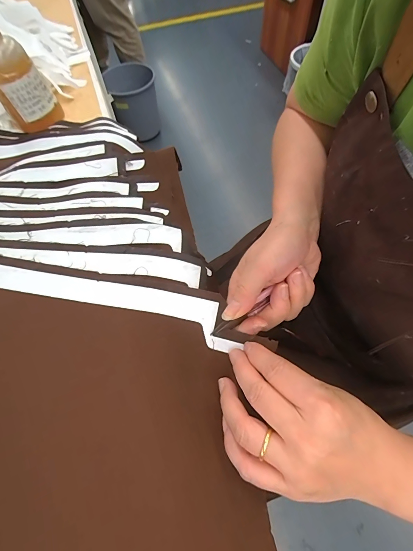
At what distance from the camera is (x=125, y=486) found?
0.690 ft

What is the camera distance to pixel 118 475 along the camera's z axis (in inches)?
8.44

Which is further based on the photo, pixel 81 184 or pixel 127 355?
pixel 81 184

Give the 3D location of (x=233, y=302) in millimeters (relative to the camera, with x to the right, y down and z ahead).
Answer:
(23, 22, 241)

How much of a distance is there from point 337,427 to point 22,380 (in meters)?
0.252

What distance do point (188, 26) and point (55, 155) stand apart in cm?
238.6

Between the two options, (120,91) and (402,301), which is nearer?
(402,301)

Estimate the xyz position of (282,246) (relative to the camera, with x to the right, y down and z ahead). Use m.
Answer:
(0.063, -0.024, 0.231)

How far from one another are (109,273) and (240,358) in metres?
0.147

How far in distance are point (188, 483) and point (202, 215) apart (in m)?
2.269

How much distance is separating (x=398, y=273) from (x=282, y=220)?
10.0cm

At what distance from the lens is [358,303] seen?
242 millimetres

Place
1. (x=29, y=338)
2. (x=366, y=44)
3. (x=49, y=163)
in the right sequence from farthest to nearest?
1. (x=49, y=163)
2. (x=29, y=338)
3. (x=366, y=44)

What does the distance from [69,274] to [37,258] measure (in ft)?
0.131

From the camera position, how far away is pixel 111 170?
1.070 feet

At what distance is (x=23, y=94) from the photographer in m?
0.353

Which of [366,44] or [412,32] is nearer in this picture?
[412,32]

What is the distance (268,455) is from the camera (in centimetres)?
17.9

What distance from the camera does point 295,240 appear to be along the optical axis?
0.769 feet

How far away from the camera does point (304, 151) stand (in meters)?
0.293

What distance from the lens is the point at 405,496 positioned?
17.8 centimetres

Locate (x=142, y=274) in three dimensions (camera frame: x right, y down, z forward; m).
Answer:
(-0.060, -0.001, 0.271)

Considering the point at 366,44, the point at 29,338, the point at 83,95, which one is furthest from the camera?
the point at 83,95
